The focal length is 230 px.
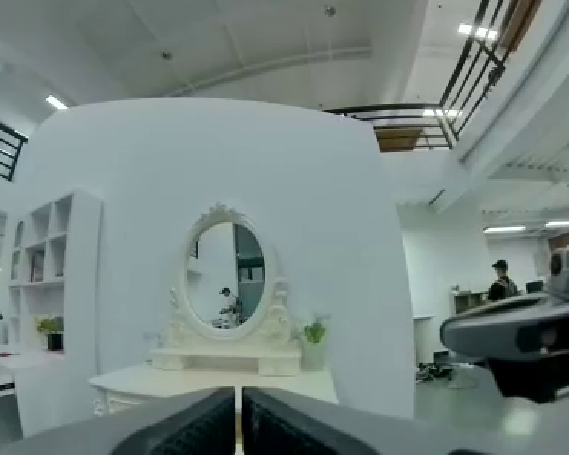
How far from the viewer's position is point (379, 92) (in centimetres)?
519.5

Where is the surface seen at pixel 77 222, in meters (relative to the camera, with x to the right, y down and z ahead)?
(-1.358, -0.089, 1.165)

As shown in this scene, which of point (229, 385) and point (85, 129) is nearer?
point (229, 385)

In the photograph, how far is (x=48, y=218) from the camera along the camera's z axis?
1224mm

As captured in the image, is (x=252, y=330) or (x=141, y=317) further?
(x=141, y=317)

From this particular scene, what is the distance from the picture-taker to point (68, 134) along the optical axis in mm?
1836

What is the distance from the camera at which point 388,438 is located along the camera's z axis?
0.164 ft

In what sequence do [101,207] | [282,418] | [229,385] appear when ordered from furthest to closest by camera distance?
[101,207] → [229,385] → [282,418]

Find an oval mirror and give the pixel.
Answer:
(229, 273)

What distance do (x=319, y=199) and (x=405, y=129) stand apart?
270.3 cm

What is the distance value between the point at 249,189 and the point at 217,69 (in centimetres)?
466.7

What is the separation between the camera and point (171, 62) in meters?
3.96

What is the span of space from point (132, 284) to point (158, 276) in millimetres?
209

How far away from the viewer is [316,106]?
5542 millimetres

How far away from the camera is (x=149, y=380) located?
69.6 cm

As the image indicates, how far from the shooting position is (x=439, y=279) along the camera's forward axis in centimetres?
342.1

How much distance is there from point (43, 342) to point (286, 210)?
1883 millimetres

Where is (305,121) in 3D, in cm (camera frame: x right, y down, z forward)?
(14.2, -64.1, 139.6)
